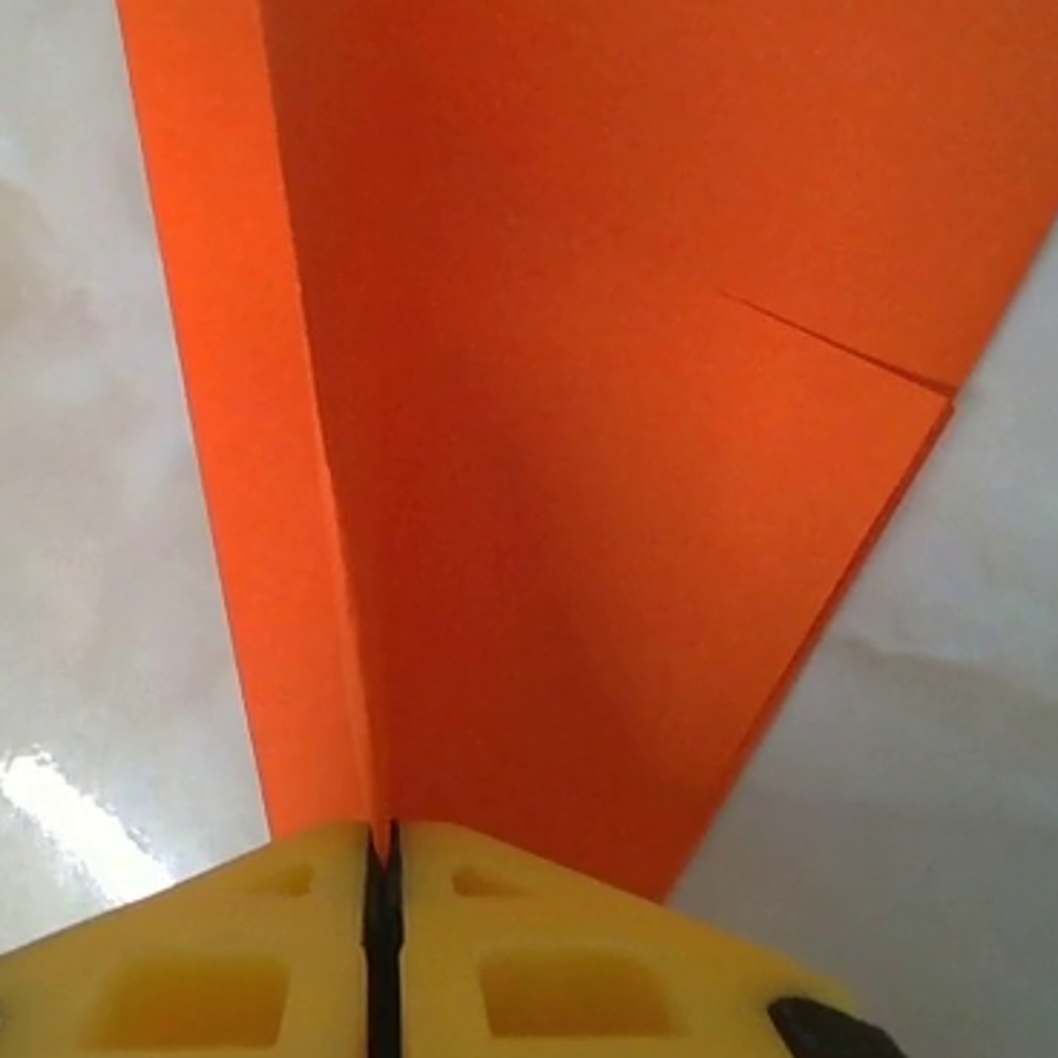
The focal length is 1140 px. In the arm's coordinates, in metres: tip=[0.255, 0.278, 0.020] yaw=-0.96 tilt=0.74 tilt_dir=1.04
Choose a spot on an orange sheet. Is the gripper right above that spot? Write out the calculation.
Orange sheet: at (648, 122)
Spot straight below the gripper: (430, 862)
Gap right in the picture: about 0.023 m
Gap up in the picture: about 0.067 m
Picture right, in the arm's axes = (cos(yaw), sin(yaw)) = (cos(-0.96), sin(-0.96)) = (0.574, -0.819)
Picture up, in the arm's axes = (-sin(yaw), cos(yaw)) = (0.819, 0.574)
Move = gap right * picture right + gap up * picture up = 0.023 * (0.574, -0.819) + 0.067 * (0.819, 0.574) = (0.068, 0.020) m
New position = tip + move = (0.255, 0.278) + (0.068, 0.020) = (0.323, 0.298) m
Distance to move = sqrt(0.068^2 + 0.020^2) = 0.071 m
Lined up (within 0.02 m)? 0.071 >= 0.02, so no
